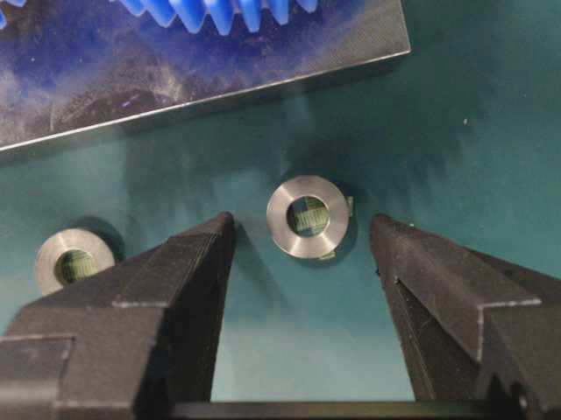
What is the true 3D distance from point (395, 172) to point (179, 252)? Use centimetres. A rough figure will do. Answer in JSON. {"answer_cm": 8}
depth of point (395, 172)
Use centimetres. A rough figure will do. Answer in JSON. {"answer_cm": 17}
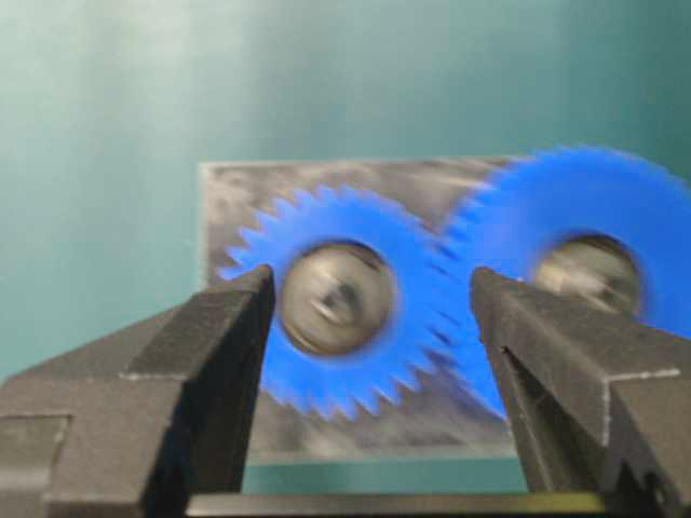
What is the true 3D distance from point (300, 114) to point (73, 311)? Use centimetres. A rough figure will do. Answer in JSON. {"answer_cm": 11}
depth of point (28, 76)
Use centimetres. A rough figure will do. Answer in JSON. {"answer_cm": 26}
